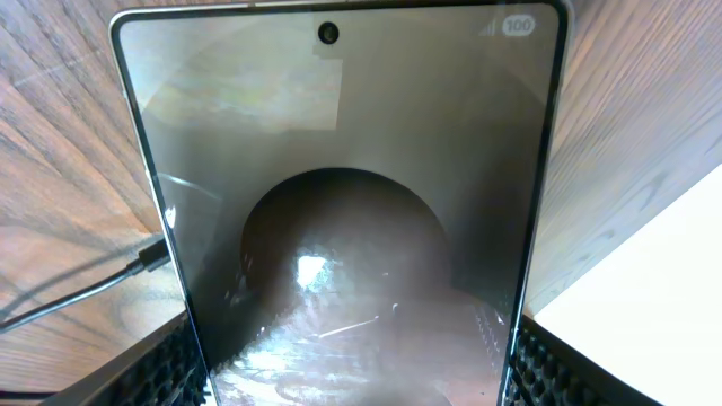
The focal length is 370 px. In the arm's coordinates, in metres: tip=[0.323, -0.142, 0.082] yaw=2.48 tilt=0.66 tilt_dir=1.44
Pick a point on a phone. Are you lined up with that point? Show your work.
Phone: pixel (344, 120)
Where the gripper would land if lowered straight down: (359, 332)
Offset right in the picture ≈ 0.008 m (as if seen from straight overhead; perspective puts the point's pixel left of the landing spot)
Offset up in the picture ≈ 0.047 m
Picture right, in the arm's axes = (cos(yaw), sin(yaw)) = (cos(2.48), sin(2.48)) = (-0.789, 0.614)
Picture up, in the arm's axes = (-sin(yaw), cos(yaw)) = (-0.614, -0.789)
Move = offset right × picture right + offset up × picture up = 0.008 × (-0.789, 0.614) + 0.047 × (-0.614, -0.789) = (-0.035, -0.032) m
New position = tip + move = (0.323, -0.142) + (-0.035, -0.032) = (0.288, -0.174) m
Length of the move = √((-0.035)² + (-0.032)²) = 0.047 m
Lined up (within 0.02 m)? 0.047 ≥ 0.02, so no
